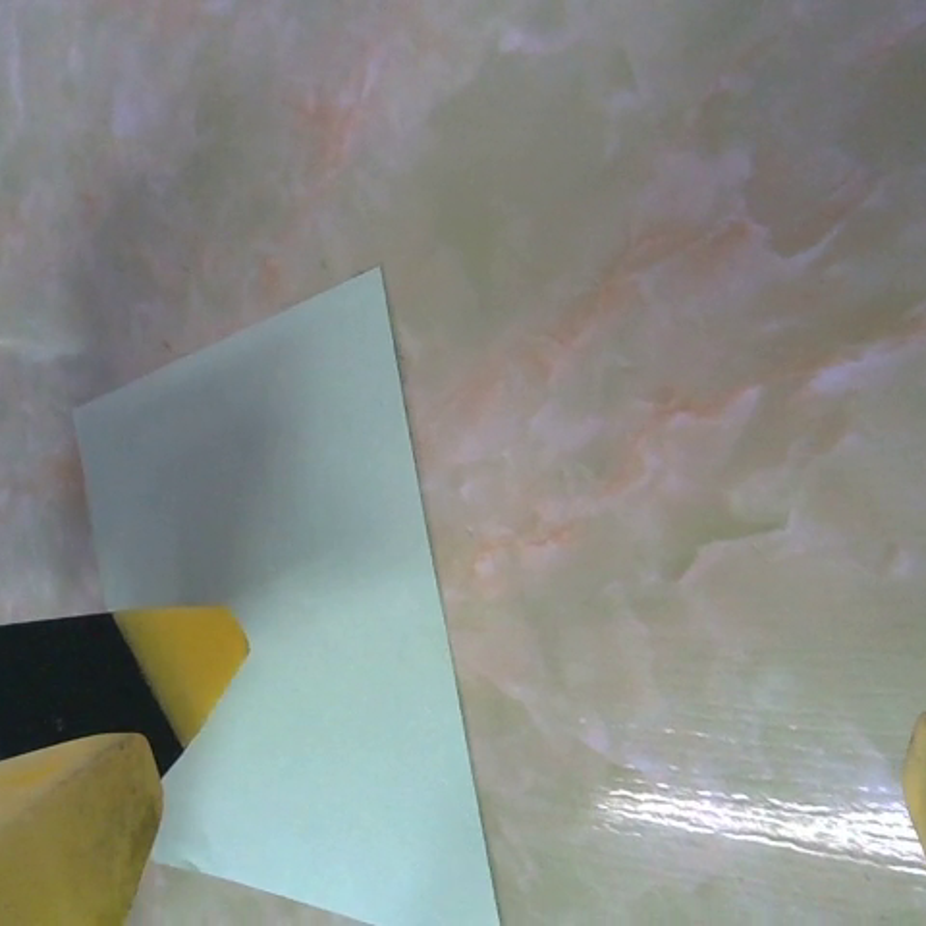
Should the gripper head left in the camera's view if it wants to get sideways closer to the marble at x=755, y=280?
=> No.
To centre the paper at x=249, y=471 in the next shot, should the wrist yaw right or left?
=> Left.
